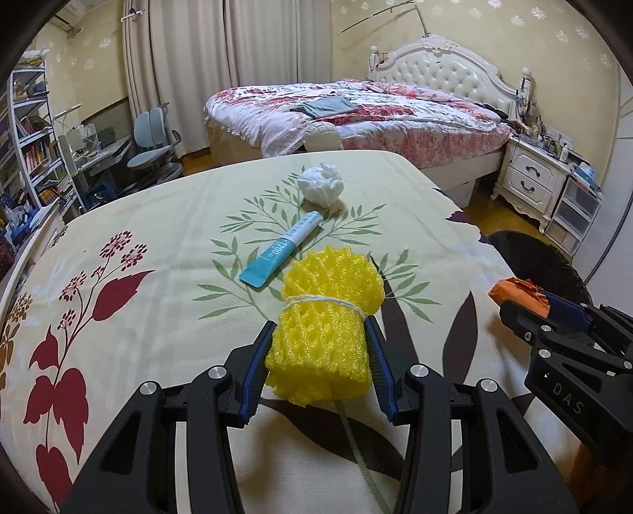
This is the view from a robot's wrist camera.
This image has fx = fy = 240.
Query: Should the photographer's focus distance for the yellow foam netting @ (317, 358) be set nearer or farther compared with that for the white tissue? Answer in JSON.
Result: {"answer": "nearer"}
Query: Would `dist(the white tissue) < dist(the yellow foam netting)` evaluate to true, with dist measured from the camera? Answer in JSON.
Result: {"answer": "no"}
